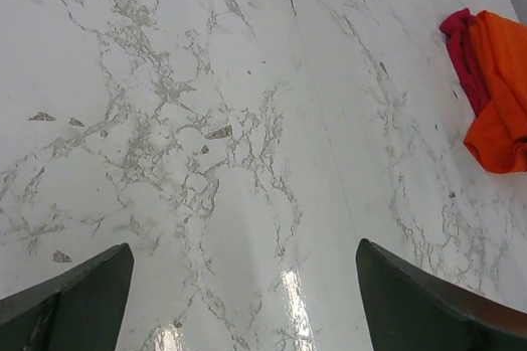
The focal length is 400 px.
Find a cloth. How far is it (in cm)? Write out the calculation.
Position in the image: (455, 27)
Edge pixels: (454, 13), (486, 105)
Span in the image = sqrt((486 - 454)**2 + (105 - 13)**2) = 97 px
True span ~ 13.2 cm
Depth = focal length * true span / span in the image = 400 * 13.2 / 97 = 54.4 cm
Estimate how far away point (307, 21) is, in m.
0.404
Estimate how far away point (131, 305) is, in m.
0.244
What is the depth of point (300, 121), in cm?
35.8
